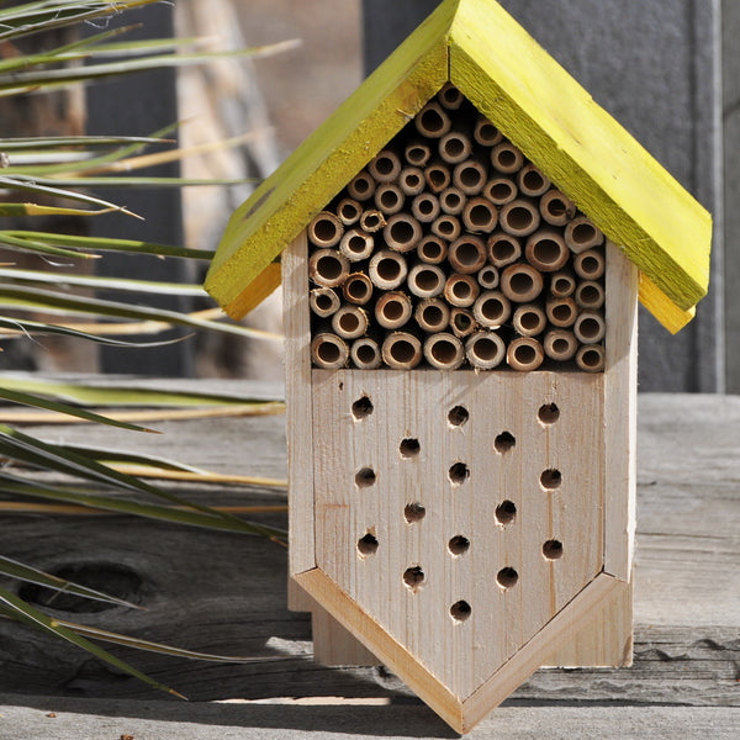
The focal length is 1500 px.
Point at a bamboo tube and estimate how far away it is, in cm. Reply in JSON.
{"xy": [546, 250], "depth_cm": 37.3}
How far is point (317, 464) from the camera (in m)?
0.39
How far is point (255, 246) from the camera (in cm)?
37.7
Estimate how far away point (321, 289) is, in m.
0.38
